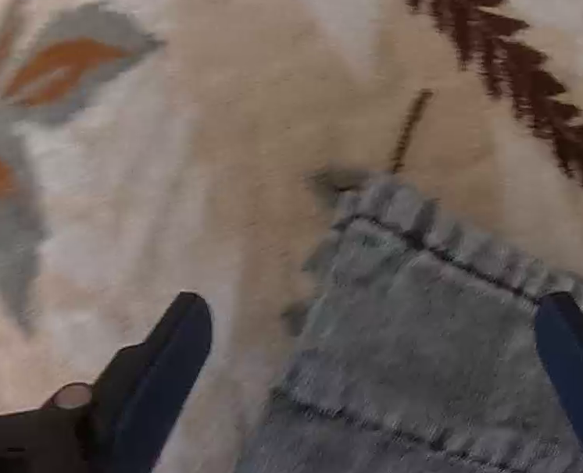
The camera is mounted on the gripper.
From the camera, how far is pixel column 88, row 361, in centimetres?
14.3 centimetres

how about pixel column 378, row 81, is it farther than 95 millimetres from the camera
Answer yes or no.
yes

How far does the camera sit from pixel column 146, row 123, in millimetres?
161 millimetres

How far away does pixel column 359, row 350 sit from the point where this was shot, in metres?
0.132 metres

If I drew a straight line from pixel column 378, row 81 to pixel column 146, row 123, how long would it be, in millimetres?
85 millimetres

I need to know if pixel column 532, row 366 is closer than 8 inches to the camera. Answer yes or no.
yes

